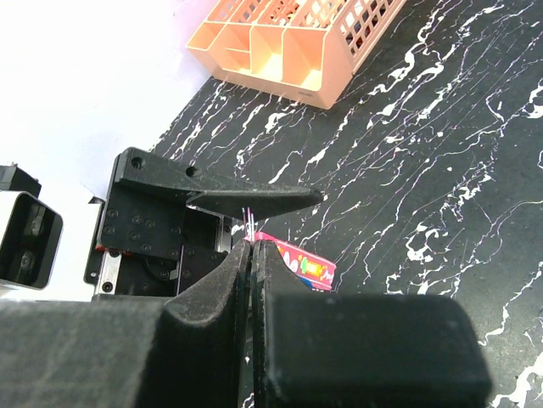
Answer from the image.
The z-distance from the camera to the point at (124, 393) is 2.9 centimeters.
The Euclidean distance from the point at (244, 174) to the point at (467, 223) measures 31.8 centimeters.
The camera sees the point at (494, 76) at a depth of 37.9 centimeters.
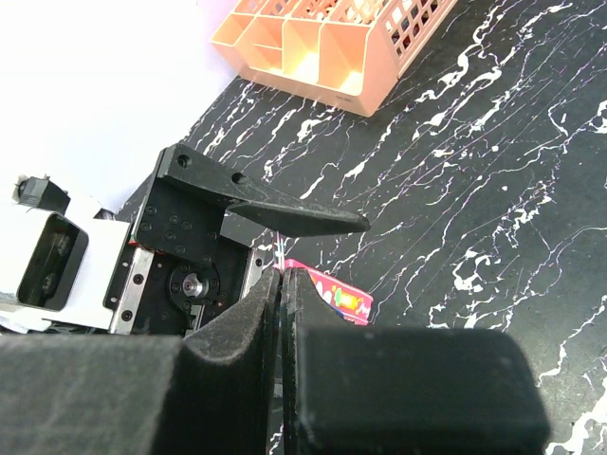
The z-distance from the camera to the point at (201, 55) is 67.3 centimeters.
The Euclidean distance from the point at (263, 316) to the point at (420, 57) measures 49.5 centimeters.
The camera sees the point at (420, 57) at a depth of 48.8 centimeters.
